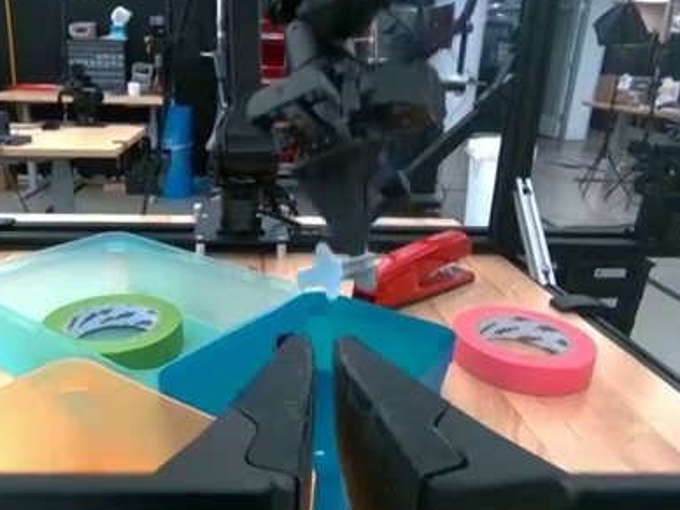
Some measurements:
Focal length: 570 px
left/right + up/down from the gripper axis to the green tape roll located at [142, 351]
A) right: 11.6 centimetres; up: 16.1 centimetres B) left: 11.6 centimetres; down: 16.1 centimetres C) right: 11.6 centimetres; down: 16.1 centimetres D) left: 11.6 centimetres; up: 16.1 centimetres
B)
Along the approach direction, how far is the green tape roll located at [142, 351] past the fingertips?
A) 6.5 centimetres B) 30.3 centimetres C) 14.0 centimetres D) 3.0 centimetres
B)
